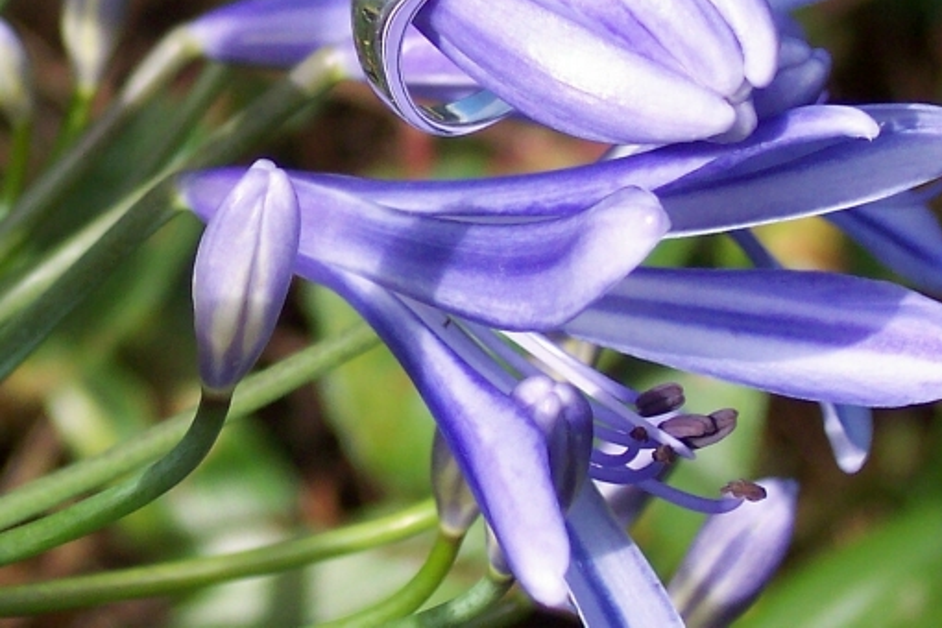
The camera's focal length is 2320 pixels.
I'm about to grab the unopened flower bud at (244,274). How wide is it?
0.7 cm
What does the unopened flower bud at (244,274) measure lengthwise?
Roughly 1.6 cm.
depth of the unopened flower bud at (244,274)
That's 15.5 cm.
